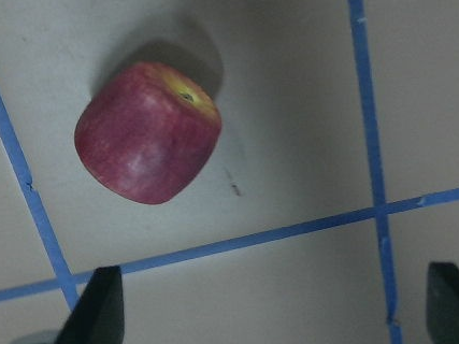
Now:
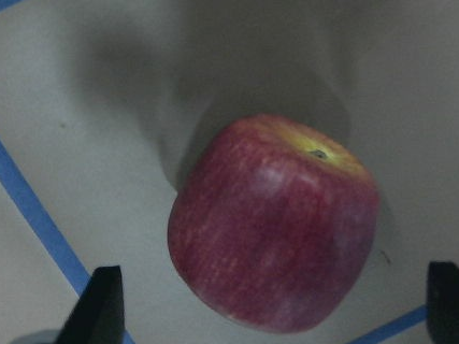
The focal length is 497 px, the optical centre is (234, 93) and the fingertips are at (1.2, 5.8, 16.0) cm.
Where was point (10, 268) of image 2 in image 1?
out of view
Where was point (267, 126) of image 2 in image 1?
[156, 69]
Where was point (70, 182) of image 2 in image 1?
[21, 79]
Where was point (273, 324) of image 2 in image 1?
[125, 189]
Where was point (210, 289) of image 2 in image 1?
[90, 159]
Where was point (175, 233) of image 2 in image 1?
[79, 123]
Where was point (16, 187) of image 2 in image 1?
out of view
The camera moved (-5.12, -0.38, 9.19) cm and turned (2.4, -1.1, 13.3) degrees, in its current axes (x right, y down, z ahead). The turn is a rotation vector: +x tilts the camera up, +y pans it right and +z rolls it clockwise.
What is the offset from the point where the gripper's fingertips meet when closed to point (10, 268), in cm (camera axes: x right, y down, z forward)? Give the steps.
Same point in image 1: out of view, so can't triangulate
Depth by eye: about 21.8 cm
Right of the camera = (x - centre x) * depth / focal length = (10 - 234) * 21.8 / 497 = -9.8 cm
Down from the camera = (y - centre y) * depth / focal length = (268 - 93) * 21.8 / 497 = 7.7 cm
Offset = (right, down, depth) - fingertips = (-9.8, 7.7, 21.8) - (1.2, 5.8, 16.0) = (-11.0, 1.9, 5.8) cm
Would closing now pinch that exact spot? no
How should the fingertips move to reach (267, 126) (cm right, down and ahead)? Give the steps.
Same point in image 1: (156, 69)
Lens distortion: small
Corrected for the turn = (156, 69) rotated by (-2.4, 1.1, -13.3) degrees = (165, 107)
Disparity in x = 165 - 267 = -102 px
Pixels from centre = 165 - 234 = -69 px
Depth = (focal length * move right - pixels from centre * move ahead) / disparity = (497 * (-5.12) - (-69) * 9.19) / (-102) = (-2544.64 - (-634.11)) / (-102) = -1910.53 / (-102) = 18.7 cm
Right of the camera = (x - centre x) * depth / focal length = (267 - 234) * 18.7 / 497 = 1.2 cm
Down from the camera = (y - centre y) * depth / focal length = (126 - 93) * 18.7 / 497 = 1.2 cm
Offset = (right, down, depth) - fingertips = (1.2, 1.2, 18.7) - (1.2, 5.8, 16.0) = (0.0, -4.6, 2.7) cm
Would closing now pinch that exact spot? no
